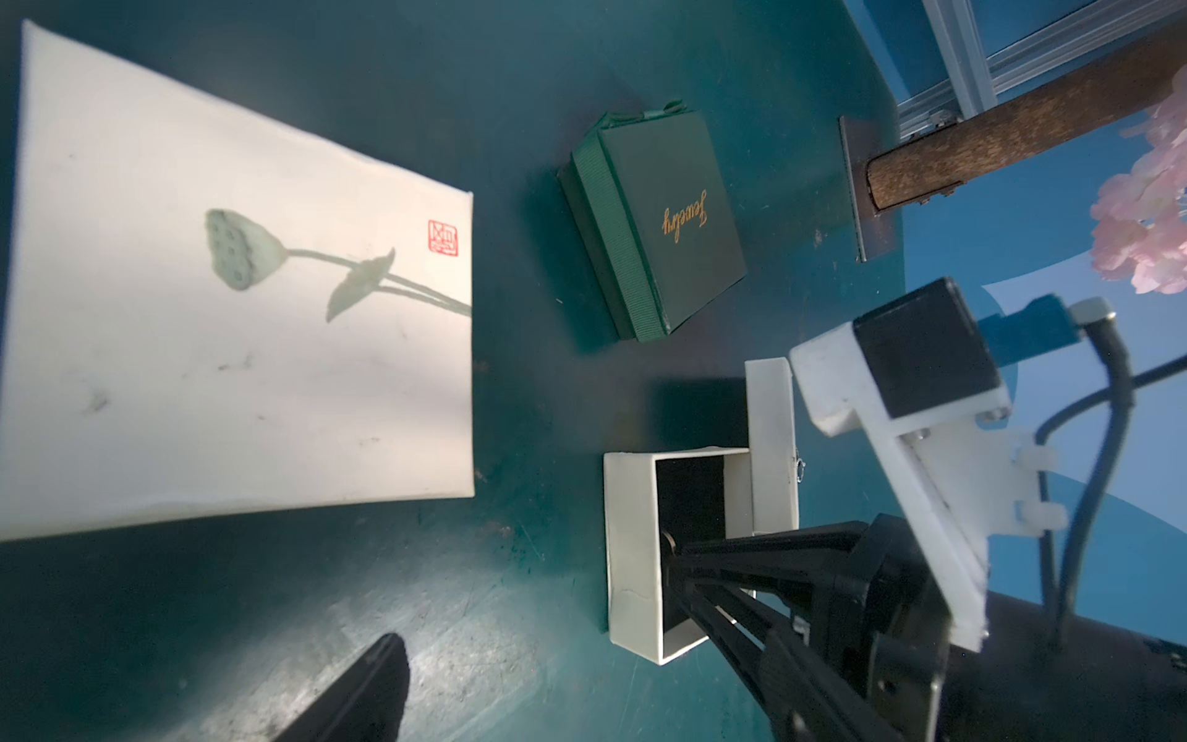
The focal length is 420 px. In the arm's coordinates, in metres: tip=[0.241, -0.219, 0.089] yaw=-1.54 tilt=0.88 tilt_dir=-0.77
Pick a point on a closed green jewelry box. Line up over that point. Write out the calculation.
Closed green jewelry box: pixel (661, 224)
Where the gripper would land: (451, 556)
Offset right in the image ≈ 0.077 m
Offset up in the image ≈ 0.129 m
Image right, in the arm's axes = (cos(yaw), sin(yaw)) = (cos(-1.54), sin(-1.54)) = (0.031, -1.000)
Image up, in the arm's axes = (-sin(yaw), cos(yaw)) = (1.000, 0.031)
Move = offset right · image right + offset up · image up = 0.077 · (0.031, -1.000) + 0.129 · (1.000, 0.031) = (0.131, -0.073) m
Target = tip + move = (0.241, -0.219) + (0.131, -0.073) = (0.372, -0.292) m
Length of the move = √(0.131² + (-0.073)²) = 0.150 m
Lined up already (within 0.02 m)? 0.150 ≥ 0.02, so no
